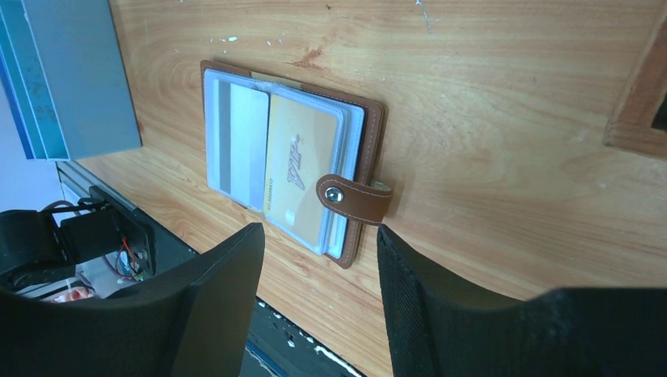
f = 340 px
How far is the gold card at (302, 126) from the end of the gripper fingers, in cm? Approximately 7.3 centimeters
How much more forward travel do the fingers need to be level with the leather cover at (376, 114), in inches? Approximately 2.3 inches
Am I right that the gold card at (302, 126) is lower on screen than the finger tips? No
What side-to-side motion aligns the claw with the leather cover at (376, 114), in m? Right: 0.029 meters
